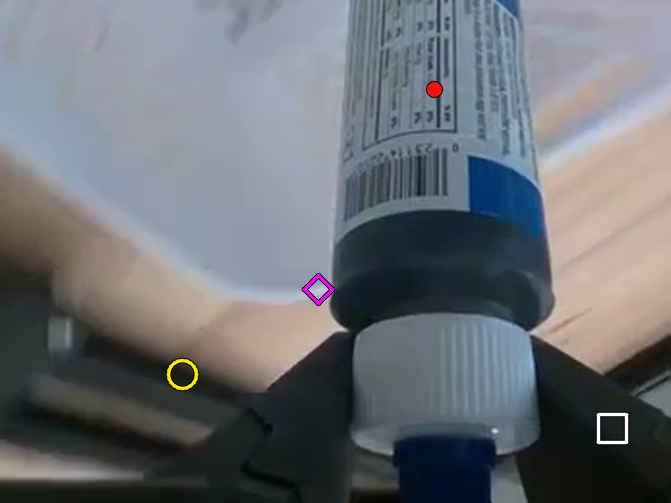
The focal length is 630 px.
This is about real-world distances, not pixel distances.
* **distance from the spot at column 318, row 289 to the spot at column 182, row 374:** 8 cm.
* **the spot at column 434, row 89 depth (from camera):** 10 cm.
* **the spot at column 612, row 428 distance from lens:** 7 cm.
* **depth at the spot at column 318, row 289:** 29 cm.
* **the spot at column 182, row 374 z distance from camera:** 31 cm.
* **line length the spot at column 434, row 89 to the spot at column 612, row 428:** 6 cm.
